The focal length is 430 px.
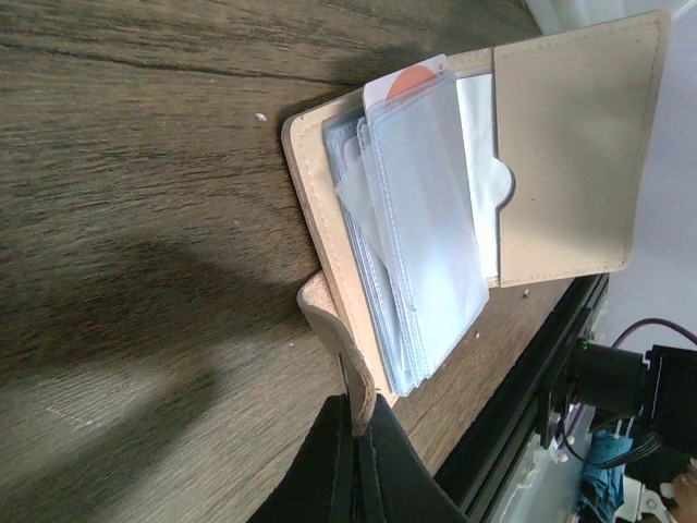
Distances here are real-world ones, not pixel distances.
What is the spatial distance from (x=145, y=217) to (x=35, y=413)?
37 mm

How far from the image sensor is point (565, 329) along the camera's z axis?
43.2 cm

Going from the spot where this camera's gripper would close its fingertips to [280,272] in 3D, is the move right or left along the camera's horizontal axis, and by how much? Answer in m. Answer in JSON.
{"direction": "left", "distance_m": 0.019}

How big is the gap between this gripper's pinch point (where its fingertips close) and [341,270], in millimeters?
42

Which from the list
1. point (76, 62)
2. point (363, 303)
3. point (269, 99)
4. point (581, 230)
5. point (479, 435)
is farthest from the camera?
point (479, 435)

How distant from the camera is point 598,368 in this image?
41.0 centimetres

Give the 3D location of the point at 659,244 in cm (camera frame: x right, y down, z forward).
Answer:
(45.0, -3.0, 62.0)

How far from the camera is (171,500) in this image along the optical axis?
9.2 centimetres

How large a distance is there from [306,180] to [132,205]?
42mm

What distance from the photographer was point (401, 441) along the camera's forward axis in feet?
0.224

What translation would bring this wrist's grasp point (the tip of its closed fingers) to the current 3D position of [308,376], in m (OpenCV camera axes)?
(-0.013, -0.002, 0.029)

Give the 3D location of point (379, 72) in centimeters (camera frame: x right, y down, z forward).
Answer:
(0.8, -6.0, 13.2)

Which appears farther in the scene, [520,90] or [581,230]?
[581,230]

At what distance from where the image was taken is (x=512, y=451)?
32.2cm

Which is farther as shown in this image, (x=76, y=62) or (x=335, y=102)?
(x=335, y=102)

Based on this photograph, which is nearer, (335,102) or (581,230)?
(335,102)

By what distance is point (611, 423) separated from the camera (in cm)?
72.0

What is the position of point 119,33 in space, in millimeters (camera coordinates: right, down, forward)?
(-40, -40, 72)

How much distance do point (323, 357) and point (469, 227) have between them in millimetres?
78

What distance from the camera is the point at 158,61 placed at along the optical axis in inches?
3.07

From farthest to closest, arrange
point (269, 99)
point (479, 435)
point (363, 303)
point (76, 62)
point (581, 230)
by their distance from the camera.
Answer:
point (479, 435) → point (581, 230) → point (363, 303) → point (269, 99) → point (76, 62)

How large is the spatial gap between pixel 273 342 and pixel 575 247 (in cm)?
13.0

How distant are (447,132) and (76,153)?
0.363 feet

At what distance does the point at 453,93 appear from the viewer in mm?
146

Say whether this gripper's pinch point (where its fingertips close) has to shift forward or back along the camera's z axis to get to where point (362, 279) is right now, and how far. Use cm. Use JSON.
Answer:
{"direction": "forward", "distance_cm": 3.1}

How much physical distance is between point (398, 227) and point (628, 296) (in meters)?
0.688

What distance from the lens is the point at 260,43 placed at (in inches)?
3.77
